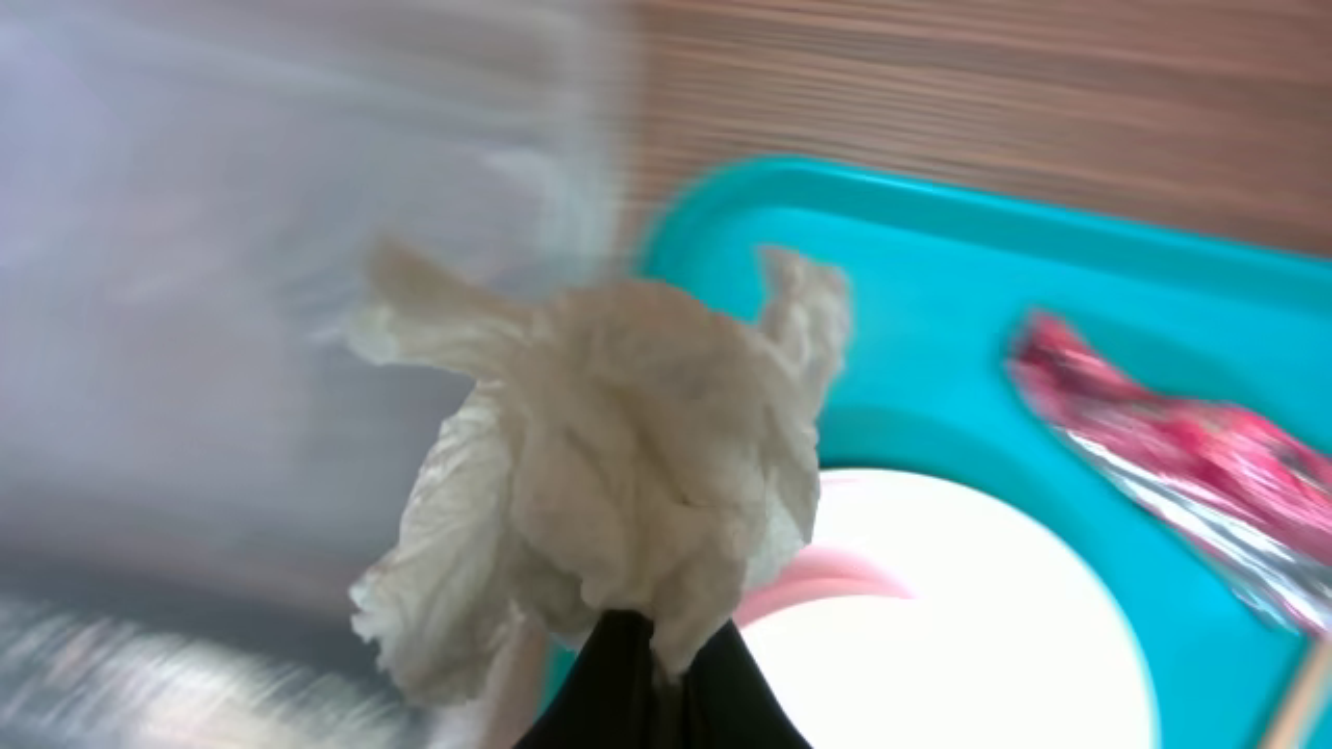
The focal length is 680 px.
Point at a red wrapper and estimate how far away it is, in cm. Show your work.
Pixel: (1195, 456)
Edge pixels: (1156, 513), (1225, 405)
Span in pixels = √((1225 − 1156)² + (513 − 405)²) = 128 px
Actual span ≈ 4.1 cm
Distance from the camera = focal length × actual span / span in pixels = 680 × 4.1 / 128 = 21.8 cm
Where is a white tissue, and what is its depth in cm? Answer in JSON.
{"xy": [617, 489], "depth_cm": 10.1}
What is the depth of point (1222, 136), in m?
0.229
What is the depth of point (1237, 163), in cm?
22.9
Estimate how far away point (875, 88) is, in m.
0.233
